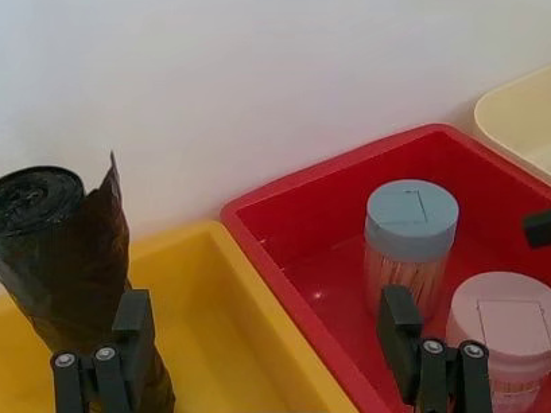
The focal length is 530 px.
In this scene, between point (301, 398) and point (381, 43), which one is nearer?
point (301, 398)

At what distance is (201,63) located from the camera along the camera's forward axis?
0.290 meters

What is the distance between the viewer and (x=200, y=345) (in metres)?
0.332

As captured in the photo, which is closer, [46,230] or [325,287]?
[46,230]

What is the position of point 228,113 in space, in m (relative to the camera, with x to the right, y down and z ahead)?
(-0.028, -0.054, 0.316)

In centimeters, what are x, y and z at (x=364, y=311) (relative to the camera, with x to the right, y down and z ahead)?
(5.9, 7.0, 35.3)

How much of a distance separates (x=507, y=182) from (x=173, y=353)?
24.0cm

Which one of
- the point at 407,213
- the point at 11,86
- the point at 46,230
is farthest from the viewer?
the point at 407,213

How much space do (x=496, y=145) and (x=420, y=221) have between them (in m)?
0.110

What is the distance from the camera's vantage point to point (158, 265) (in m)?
0.320

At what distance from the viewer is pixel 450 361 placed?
5.60 inches

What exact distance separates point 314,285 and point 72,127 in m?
0.192

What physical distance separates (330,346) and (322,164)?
15.5 cm

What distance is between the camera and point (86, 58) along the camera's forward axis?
0.256 metres

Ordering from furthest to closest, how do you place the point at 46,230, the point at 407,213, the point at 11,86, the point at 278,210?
the point at 278,210 → the point at 407,213 → the point at 11,86 → the point at 46,230

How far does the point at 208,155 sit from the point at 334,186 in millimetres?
96

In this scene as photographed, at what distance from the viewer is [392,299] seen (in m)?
0.153

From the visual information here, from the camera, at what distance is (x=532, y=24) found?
0.419 metres

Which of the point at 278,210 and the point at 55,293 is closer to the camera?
the point at 55,293

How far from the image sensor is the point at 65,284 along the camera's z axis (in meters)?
0.202

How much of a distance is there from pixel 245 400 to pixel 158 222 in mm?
120

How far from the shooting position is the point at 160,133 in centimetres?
29.8

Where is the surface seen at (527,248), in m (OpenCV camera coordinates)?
(0.163, 0.027, 0.349)
